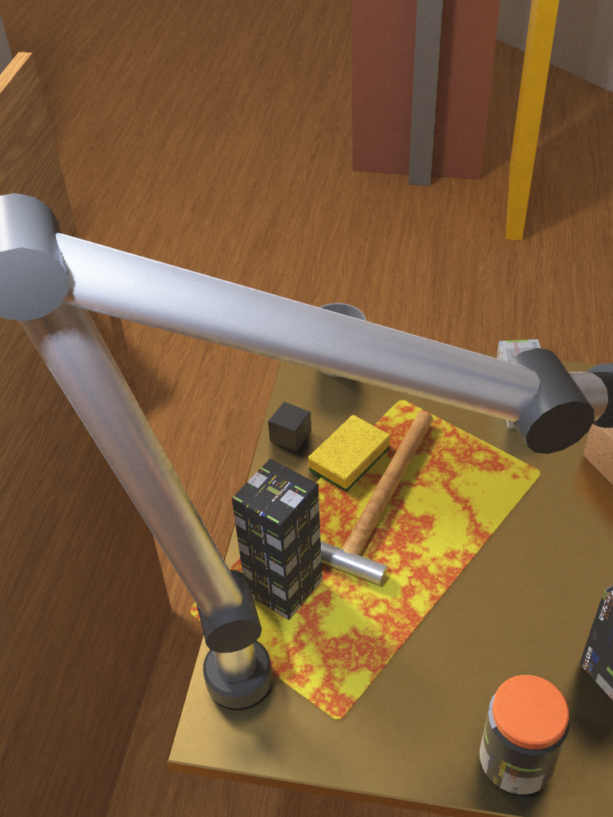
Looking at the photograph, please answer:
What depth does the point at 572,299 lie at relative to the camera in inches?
121.68

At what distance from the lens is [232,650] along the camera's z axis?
1.057m

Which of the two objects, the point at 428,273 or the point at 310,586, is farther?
the point at 428,273

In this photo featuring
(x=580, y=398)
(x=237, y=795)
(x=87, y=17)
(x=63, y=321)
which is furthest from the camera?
(x=87, y=17)

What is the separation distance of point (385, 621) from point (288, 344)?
598mm

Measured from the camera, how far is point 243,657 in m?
1.094

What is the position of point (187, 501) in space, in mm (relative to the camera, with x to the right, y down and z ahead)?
(-111, 87, 902)

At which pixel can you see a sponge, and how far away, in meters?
(349,452), 1.378 meters

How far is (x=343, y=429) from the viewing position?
4.626 feet

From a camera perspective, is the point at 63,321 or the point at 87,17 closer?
the point at 63,321

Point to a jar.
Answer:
(524,734)

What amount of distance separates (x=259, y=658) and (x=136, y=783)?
3.509 ft

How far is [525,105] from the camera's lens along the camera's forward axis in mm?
2958

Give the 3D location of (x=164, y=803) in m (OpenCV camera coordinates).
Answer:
(-0.298, 0.827, 2.012)

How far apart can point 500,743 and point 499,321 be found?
7.087ft

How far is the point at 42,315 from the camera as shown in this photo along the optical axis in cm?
67.7

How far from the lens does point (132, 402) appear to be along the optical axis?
2.605 ft

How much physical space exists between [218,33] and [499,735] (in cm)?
413.7

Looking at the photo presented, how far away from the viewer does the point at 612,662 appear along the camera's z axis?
1101mm
